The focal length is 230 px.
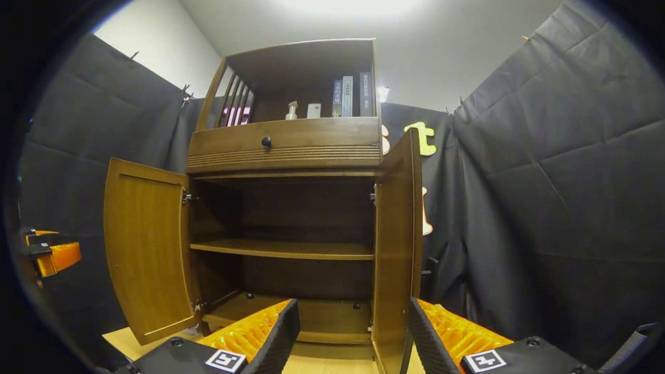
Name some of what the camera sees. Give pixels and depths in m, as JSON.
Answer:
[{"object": "shoe cabinet", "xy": [286, 151], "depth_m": 0.568}]

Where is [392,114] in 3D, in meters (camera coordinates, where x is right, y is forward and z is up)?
(0.410, 1.505, 0.589)

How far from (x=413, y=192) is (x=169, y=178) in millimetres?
593

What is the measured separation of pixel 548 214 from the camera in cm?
54.6

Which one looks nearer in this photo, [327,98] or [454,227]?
[327,98]

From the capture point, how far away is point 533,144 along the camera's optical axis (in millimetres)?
643

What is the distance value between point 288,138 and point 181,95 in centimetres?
125.0

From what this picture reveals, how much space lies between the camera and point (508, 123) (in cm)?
81.1

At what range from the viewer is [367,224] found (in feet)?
2.761

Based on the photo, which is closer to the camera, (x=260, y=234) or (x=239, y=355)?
(x=239, y=355)

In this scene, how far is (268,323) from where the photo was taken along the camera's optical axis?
10.5 cm

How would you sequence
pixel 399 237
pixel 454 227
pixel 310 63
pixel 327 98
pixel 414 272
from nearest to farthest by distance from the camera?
pixel 414 272
pixel 399 237
pixel 310 63
pixel 327 98
pixel 454 227

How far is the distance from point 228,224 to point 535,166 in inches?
48.05

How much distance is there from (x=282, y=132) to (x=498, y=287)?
3.668 ft

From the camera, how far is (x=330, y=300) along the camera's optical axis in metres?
0.845

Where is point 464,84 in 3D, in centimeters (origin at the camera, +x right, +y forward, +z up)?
(105.7, 149.9, 100.6)

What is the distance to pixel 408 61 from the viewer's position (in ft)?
5.231

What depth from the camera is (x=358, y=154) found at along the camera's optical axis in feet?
1.798
